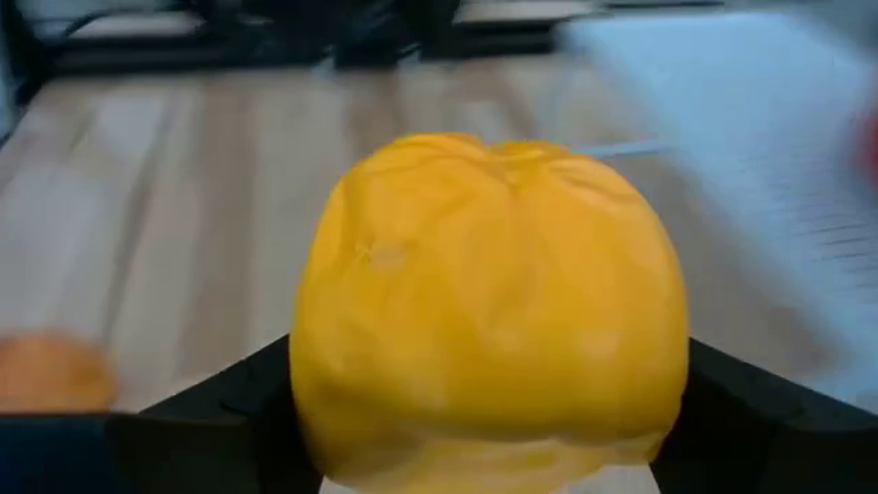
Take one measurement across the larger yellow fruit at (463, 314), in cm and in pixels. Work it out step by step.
True size ~ 6.6 cm
Opposite edges: (297, 314), (685, 314)
Size in the image = 685 - 297 = 388 px
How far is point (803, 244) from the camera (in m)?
0.206
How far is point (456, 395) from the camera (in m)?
0.064
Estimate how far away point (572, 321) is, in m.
0.068
